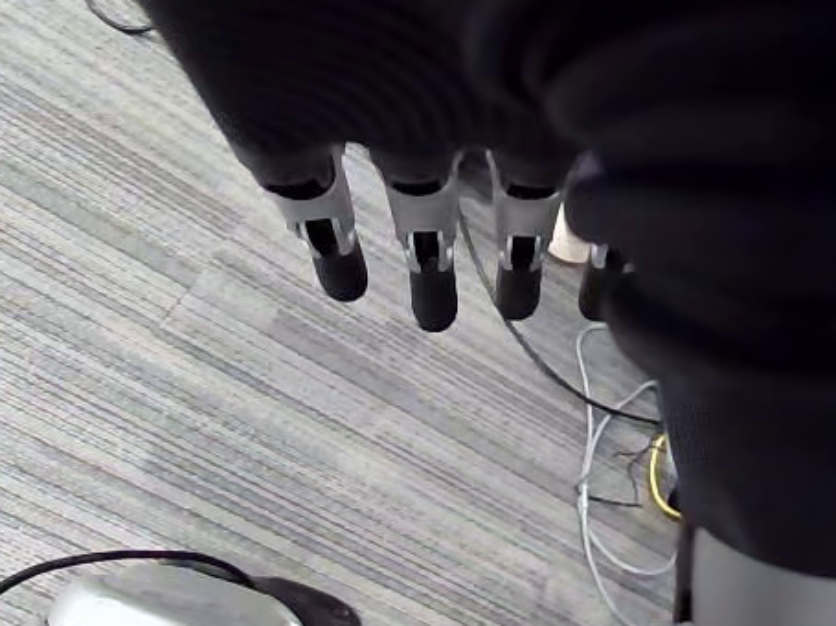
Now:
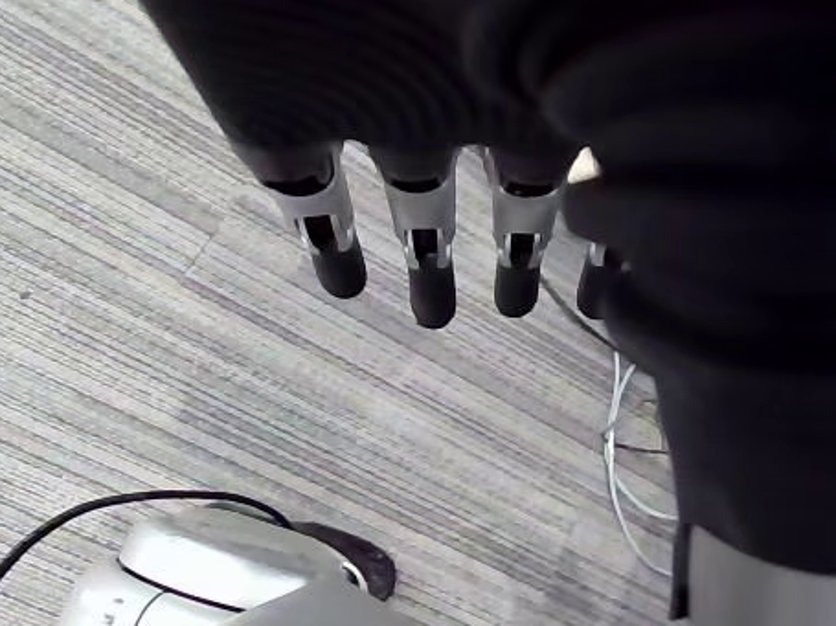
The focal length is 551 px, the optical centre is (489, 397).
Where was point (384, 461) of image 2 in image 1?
[354, 513]
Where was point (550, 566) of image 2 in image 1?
[522, 623]
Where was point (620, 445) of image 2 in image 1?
[593, 497]
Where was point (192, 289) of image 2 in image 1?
[165, 340]
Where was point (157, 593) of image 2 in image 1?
out of view
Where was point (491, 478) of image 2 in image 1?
[462, 531]
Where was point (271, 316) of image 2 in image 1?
[244, 367]
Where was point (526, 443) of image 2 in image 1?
[498, 495]
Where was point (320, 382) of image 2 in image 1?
[291, 433]
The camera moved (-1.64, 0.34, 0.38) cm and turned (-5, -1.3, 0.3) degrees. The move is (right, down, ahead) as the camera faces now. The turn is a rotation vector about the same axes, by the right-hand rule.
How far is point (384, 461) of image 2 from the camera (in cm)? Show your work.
Same point in image 1: (354, 513)
Lens distortion: small
With the camera's turn undone = (354, 513) rotated by (5, 1.3, -0.3) degrees = (369, 464)
Shift in x = 369 - 384 = -15 px
Pixels from centre = 369 - 489 = -120 px
Depth = (focal length * move right - pixels from centre * move ahead) / shift = (551 * (-1.64) - (-120) * 0.38) / (-15) = (-903.64 - (-45.6)) / (-15) = -858.04 / (-15) = 57.2 cm
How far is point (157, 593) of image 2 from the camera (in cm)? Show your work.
Same point in image 1: out of view, so can't triangulate
Depth by eye ≈ 22.0 cm
